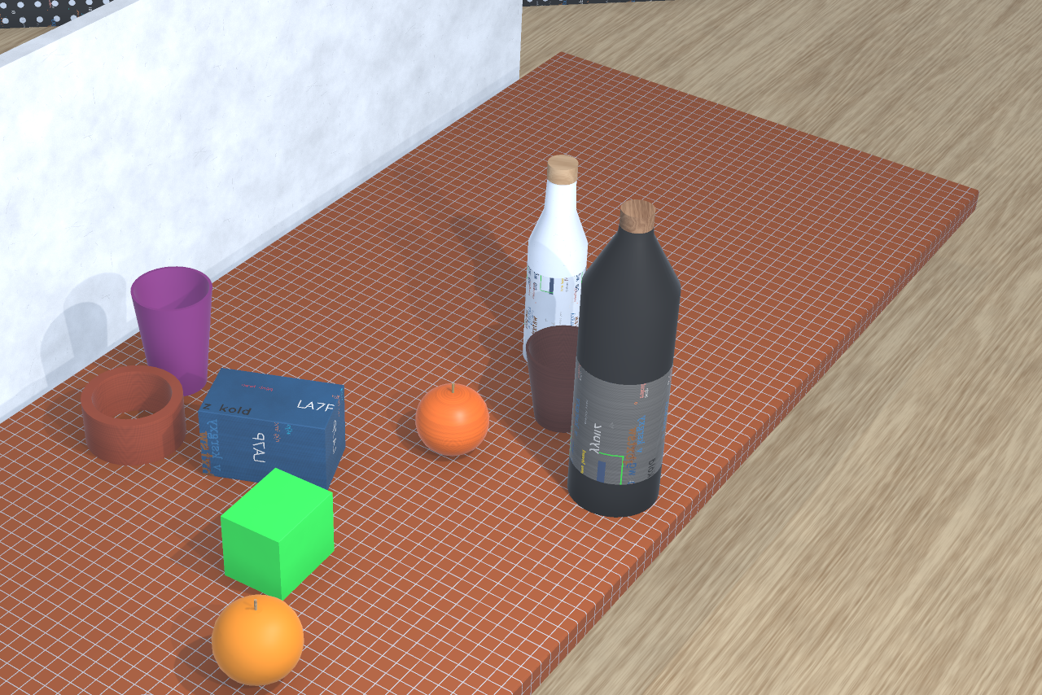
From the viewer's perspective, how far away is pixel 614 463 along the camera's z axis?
65.92 inches

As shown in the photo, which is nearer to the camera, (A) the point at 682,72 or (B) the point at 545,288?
(B) the point at 545,288

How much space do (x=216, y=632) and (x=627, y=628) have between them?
3.505 ft

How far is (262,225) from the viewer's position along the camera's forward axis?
2.173 m

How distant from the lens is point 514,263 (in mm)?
2059

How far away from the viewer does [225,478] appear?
173.6 centimetres

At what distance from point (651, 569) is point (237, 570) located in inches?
41.86

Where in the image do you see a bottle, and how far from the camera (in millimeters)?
(623, 369), 1612 millimeters

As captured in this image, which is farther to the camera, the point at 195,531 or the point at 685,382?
the point at 685,382

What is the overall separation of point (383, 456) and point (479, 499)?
0.368ft

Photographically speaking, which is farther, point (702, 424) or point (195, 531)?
point (702, 424)

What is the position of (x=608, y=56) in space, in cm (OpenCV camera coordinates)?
(18.5, -61.5, 386.8)

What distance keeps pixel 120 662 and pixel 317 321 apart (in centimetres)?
52.3

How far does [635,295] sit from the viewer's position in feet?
5.165

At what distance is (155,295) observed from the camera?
182.7 centimetres

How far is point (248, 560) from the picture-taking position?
5.240 ft

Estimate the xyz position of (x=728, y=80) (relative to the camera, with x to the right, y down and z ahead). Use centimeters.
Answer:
(43.2, -55.3, 379.9)

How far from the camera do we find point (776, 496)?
2.716m
